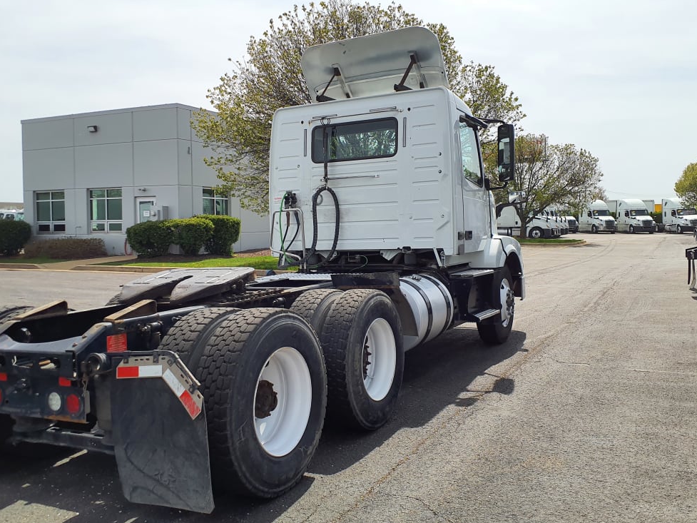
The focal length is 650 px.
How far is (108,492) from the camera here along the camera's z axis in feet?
12.8

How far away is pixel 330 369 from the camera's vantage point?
15.1ft

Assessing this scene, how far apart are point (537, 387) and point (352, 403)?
231 centimetres

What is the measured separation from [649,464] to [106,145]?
2735cm

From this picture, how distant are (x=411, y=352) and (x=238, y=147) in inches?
530

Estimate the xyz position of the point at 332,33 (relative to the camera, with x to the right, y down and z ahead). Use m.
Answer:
(-0.45, -6.46, 18.44)

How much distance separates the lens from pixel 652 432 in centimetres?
484

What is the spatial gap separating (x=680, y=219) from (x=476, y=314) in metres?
56.6

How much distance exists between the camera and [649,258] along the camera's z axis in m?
24.6

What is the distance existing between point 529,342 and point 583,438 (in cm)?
378

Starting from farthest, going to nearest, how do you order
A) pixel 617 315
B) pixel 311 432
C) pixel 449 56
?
1. pixel 449 56
2. pixel 617 315
3. pixel 311 432

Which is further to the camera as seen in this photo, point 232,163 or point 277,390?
point 232,163

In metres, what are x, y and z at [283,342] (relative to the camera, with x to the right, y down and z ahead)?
(-0.39, 0.48, 3.90)

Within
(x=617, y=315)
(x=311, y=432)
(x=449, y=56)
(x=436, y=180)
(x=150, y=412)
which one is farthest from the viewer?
(x=449, y=56)

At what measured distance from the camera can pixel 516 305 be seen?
1209cm

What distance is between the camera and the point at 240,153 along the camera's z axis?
19777mm

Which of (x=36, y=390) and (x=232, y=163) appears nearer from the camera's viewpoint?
(x=36, y=390)

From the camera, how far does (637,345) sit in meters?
8.06

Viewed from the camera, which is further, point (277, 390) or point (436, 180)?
point (436, 180)

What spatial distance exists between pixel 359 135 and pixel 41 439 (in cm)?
466

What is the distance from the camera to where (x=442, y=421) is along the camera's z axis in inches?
203

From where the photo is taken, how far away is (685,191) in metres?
56.2

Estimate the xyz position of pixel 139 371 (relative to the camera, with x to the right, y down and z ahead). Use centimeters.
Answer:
(-106, 56, 330)
